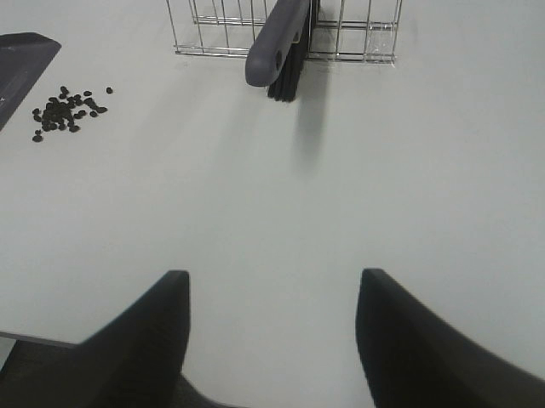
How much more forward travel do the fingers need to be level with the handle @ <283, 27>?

31.2 cm.

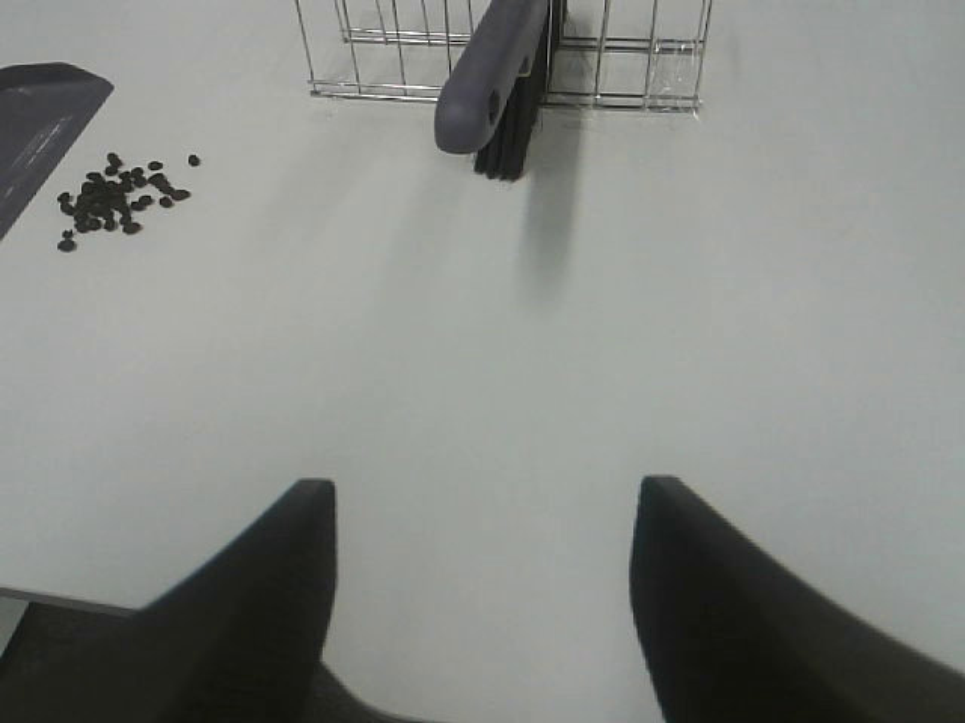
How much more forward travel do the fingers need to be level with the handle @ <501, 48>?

31.3 cm.

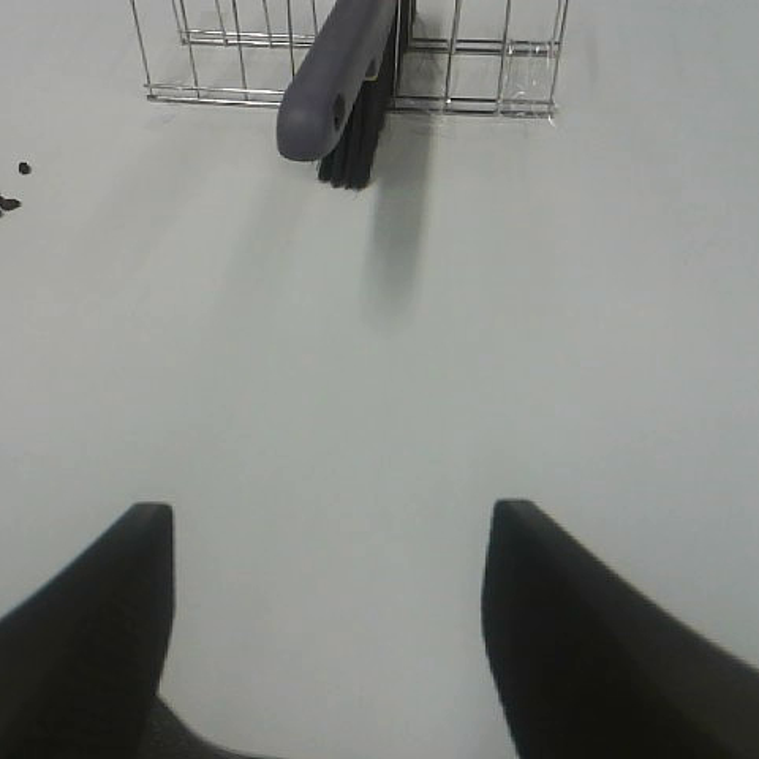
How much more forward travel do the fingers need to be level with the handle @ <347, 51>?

31.2 cm.

